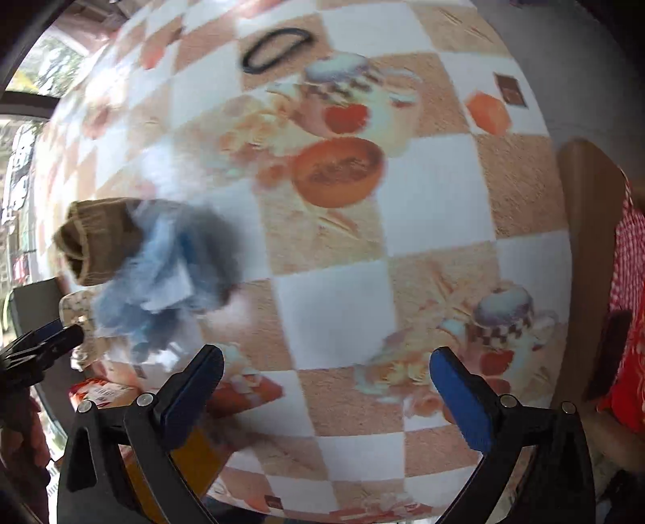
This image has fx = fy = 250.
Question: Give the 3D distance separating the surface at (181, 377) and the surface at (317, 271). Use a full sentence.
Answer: The actual distance between the surface at (181, 377) and the surface at (317, 271) is close to 0.093 meters.

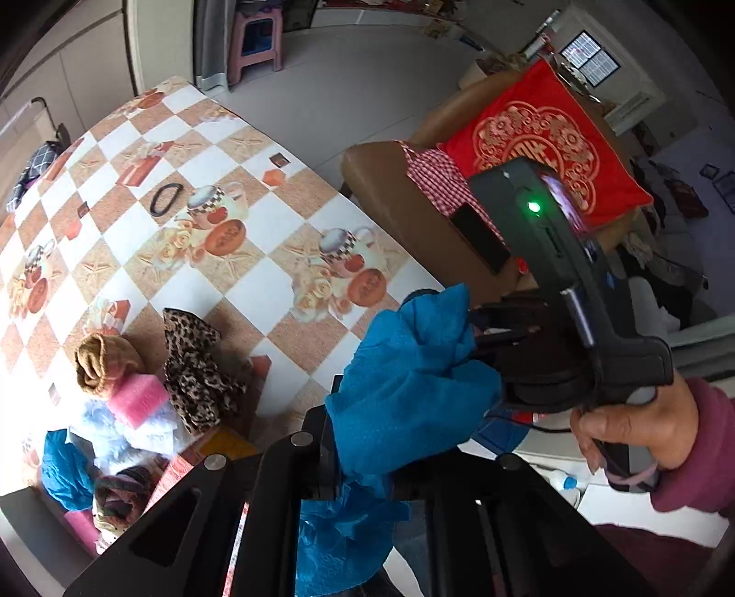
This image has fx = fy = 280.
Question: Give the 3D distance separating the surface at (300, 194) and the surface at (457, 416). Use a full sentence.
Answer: The actual distance between the surface at (300, 194) and the surface at (457, 416) is close to 0.333 meters.

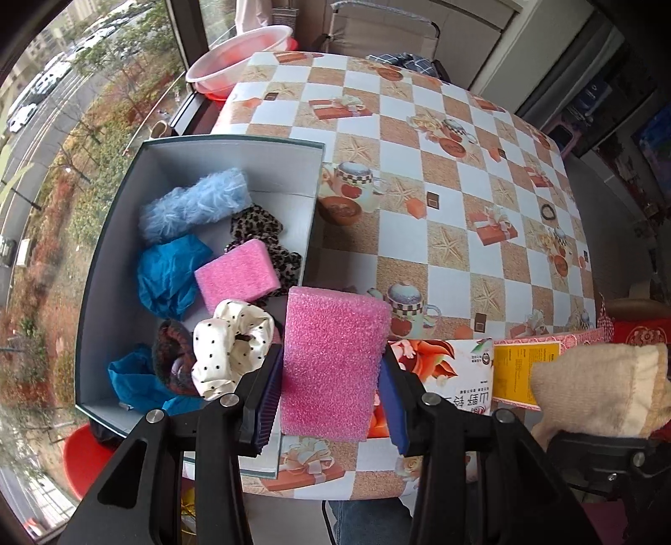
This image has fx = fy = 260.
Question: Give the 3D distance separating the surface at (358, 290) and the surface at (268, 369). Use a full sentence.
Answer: The actual distance between the surface at (358, 290) and the surface at (268, 369) is close to 0.201 meters.

